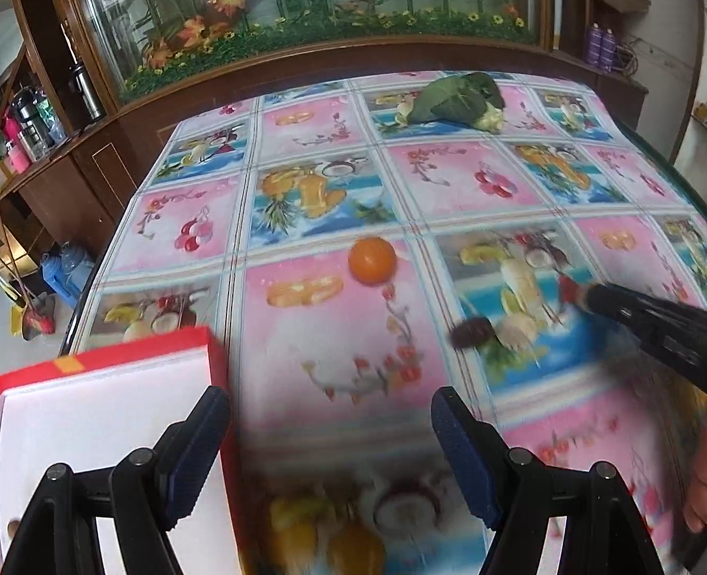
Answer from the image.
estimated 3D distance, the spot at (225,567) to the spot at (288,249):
223 mm
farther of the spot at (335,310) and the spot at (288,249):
the spot at (288,249)
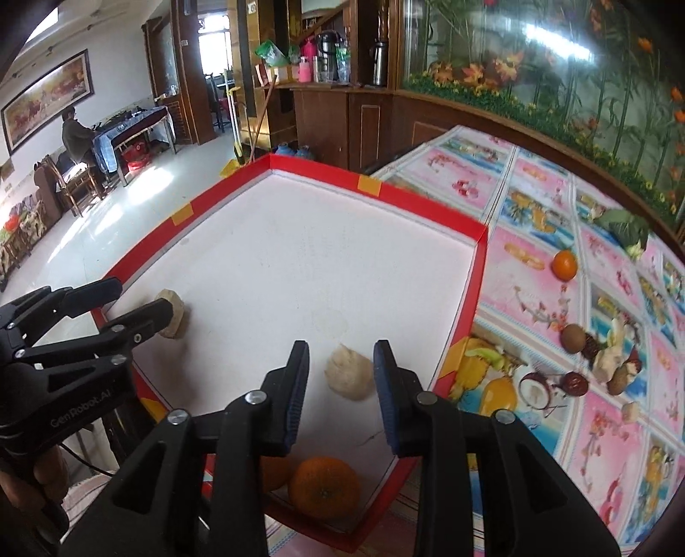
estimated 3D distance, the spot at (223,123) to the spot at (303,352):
4108 mm
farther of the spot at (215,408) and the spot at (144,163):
the spot at (144,163)
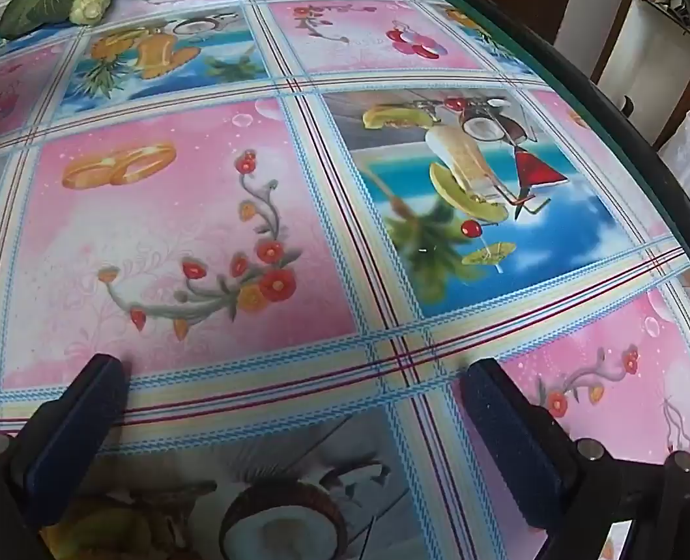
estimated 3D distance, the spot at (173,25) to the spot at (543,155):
261 mm
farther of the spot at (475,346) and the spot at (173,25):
the spot at (173,25)
